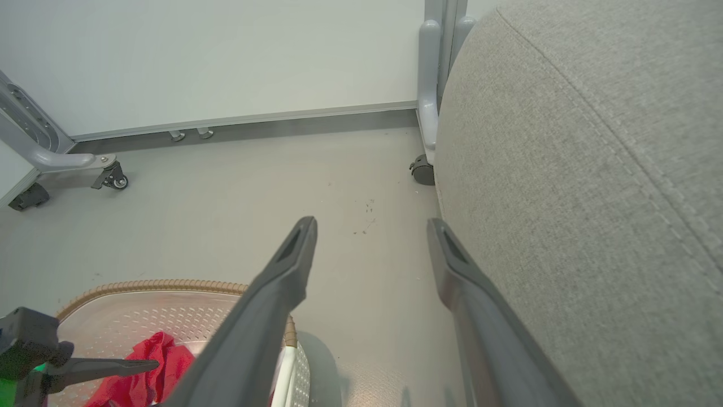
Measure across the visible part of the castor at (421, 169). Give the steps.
Real span ≈ 5.9 cm
Edge pixels: (415, 160), (431, 185)
Span in pixels = √((431 - 415)² + (185 - 160)²) = 30 px
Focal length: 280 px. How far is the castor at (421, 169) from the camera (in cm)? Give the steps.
Depth = focal length · real span / span in pixels = 280 · 5.9 / 30 = 55.1 cm
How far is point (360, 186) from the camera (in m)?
0.571
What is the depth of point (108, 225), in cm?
59.0
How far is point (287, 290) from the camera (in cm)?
8.2
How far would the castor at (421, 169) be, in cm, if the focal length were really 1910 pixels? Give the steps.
Depth = focal length · real span / span in pixels = 1910 · 5.9 / 30 = 375.6 cm
